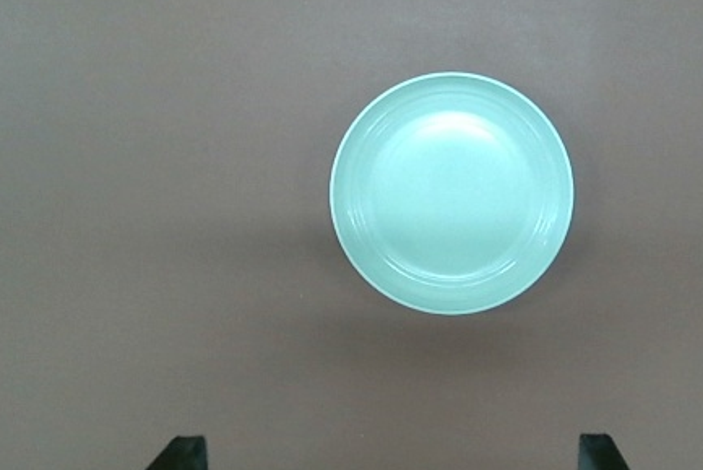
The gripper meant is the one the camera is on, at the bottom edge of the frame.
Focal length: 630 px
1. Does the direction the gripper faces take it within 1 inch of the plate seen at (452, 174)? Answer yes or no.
No
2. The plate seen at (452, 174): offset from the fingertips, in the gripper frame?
0.025 meters right; 0.060 meters up; 0.372 meters forward
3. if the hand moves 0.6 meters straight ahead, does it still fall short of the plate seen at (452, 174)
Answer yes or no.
No
